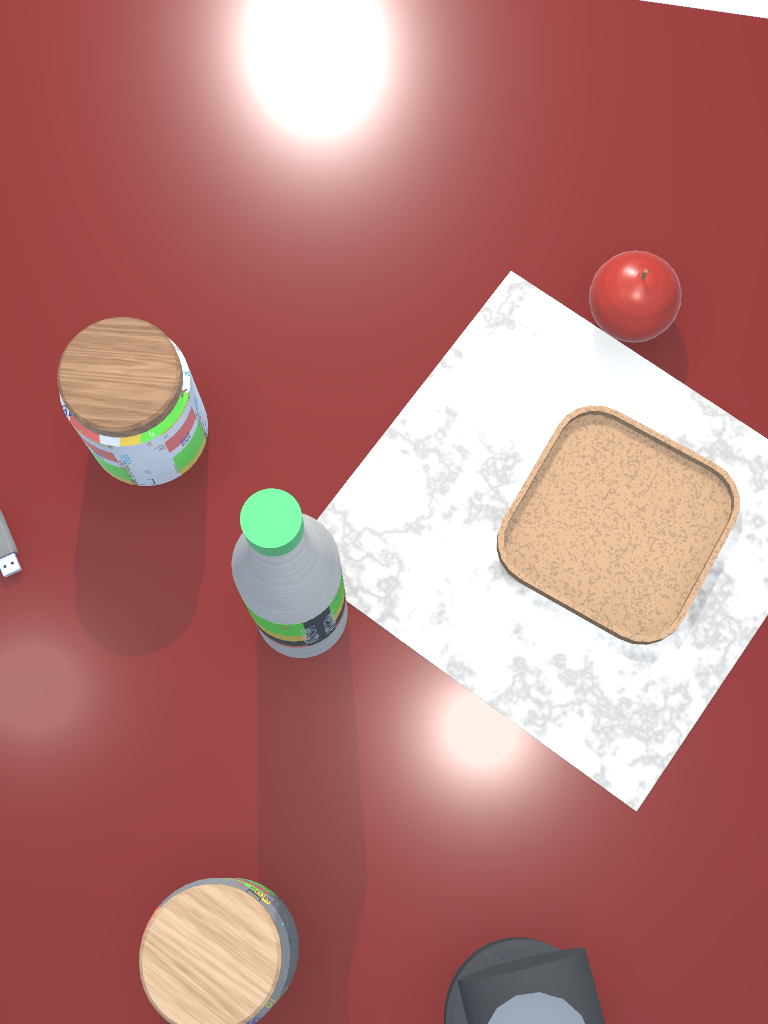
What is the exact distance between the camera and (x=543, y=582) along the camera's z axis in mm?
846

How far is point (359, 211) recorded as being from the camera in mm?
925

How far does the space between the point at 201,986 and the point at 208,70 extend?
0.643 metres

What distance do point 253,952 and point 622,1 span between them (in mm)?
728

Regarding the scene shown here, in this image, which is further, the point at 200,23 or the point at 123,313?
the point at 200,23

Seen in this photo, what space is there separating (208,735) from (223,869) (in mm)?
84

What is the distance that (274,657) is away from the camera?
2.747 feet

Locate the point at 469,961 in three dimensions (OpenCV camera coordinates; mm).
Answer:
(50, 264, 756)

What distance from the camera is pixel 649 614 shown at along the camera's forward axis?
2.756ft

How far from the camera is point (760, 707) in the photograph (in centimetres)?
82.7

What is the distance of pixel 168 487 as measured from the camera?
0.869 metres

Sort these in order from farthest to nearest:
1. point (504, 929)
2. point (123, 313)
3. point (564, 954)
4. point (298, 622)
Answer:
point (123, 313) > point (504, 929) > point (298, 622) > point (564, 954)

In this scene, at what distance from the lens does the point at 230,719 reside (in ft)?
2.711

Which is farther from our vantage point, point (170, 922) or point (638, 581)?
point (638, 581)

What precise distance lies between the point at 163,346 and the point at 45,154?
253mm

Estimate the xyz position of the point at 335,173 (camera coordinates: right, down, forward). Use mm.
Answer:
(-35, -246, 934)

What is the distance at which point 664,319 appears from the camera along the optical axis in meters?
0.856
